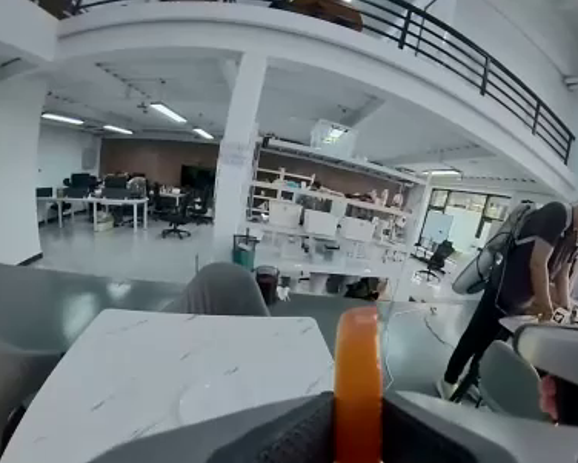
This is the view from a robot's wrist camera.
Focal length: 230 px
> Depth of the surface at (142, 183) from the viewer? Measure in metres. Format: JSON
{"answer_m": 5.515}
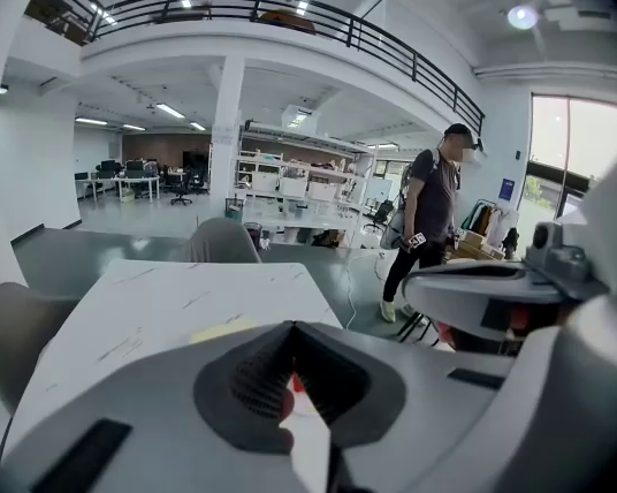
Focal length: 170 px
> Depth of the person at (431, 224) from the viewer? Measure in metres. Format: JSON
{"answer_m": 1.148}
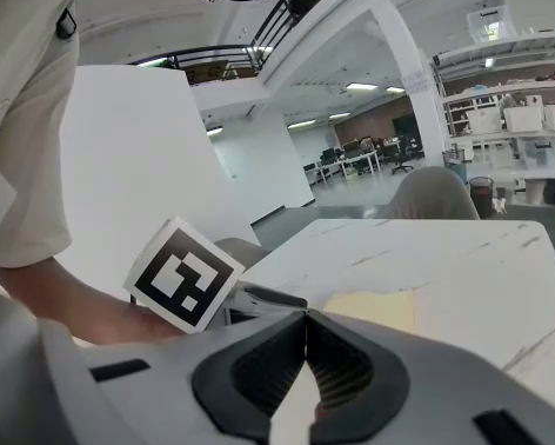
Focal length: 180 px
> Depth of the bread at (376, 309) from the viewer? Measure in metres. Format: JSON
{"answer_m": 0.236}
